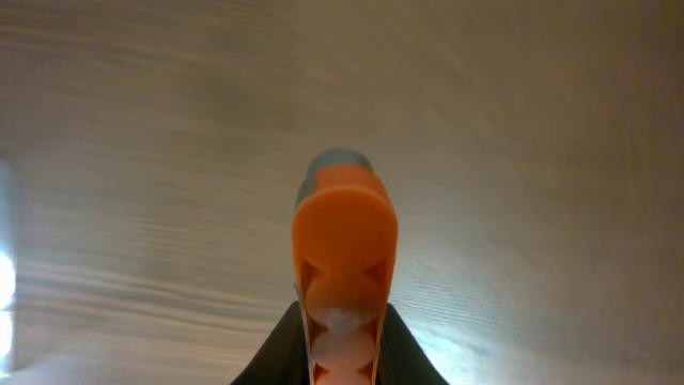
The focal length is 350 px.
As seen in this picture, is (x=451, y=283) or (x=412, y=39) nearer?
(x=412, y=39)

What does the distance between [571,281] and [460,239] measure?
9.0cm

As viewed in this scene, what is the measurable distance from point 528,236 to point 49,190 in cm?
32.3

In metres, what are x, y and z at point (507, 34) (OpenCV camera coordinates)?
(0.105, -0.098, 0.216)

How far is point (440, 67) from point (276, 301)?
0.19 metres

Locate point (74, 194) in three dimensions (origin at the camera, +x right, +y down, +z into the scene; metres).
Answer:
(-0.174, 0.002, 0.226)

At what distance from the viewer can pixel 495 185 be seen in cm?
23.3

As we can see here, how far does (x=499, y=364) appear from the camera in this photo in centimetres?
25.7

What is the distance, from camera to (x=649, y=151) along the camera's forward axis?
231 millimetres

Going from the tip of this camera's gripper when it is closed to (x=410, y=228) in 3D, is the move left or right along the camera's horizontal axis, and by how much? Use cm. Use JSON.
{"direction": "right", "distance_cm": 4.9}

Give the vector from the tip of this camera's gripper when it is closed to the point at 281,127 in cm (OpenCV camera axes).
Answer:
(-3.6, -7.5, 12.7)

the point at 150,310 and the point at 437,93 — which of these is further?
the point at 150,310

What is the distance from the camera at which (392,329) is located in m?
0.07

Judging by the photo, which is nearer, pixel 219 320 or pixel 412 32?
pixel 412 32

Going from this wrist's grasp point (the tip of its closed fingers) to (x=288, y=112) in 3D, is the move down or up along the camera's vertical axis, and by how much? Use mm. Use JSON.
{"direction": "up", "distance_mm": 85}

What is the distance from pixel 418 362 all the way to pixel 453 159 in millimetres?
185

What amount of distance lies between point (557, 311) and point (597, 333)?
0.123 feet

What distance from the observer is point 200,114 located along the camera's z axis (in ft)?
0.72

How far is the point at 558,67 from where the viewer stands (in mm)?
220

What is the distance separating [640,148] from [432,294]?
17.1 cm

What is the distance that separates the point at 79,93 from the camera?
21.5 centimetres

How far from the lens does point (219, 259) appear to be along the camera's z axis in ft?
0.78

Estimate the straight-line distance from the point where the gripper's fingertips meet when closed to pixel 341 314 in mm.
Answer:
26

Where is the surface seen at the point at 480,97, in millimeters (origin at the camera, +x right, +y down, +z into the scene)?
(91, -60, 222)

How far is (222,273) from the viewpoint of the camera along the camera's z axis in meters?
0.24
